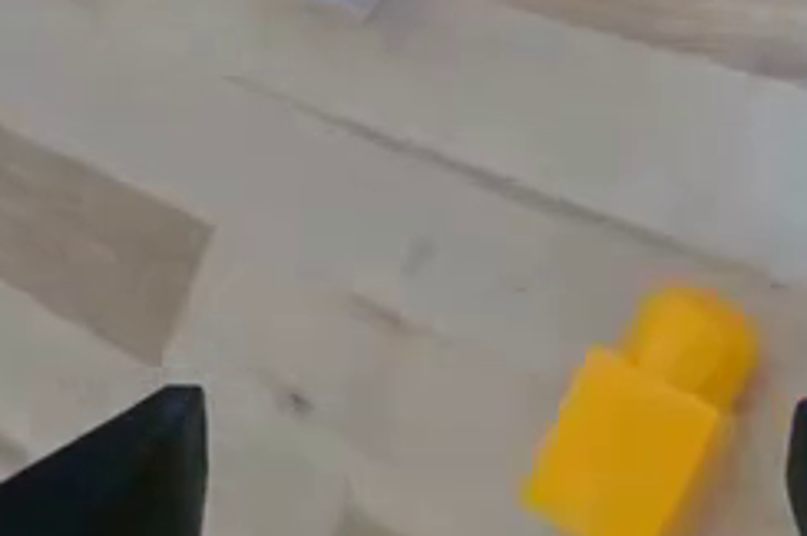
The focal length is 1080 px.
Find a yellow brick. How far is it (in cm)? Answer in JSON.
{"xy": [633, 448], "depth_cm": 22.3}
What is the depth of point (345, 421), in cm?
29.0
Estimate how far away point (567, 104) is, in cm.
27.6
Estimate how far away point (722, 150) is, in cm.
25.6
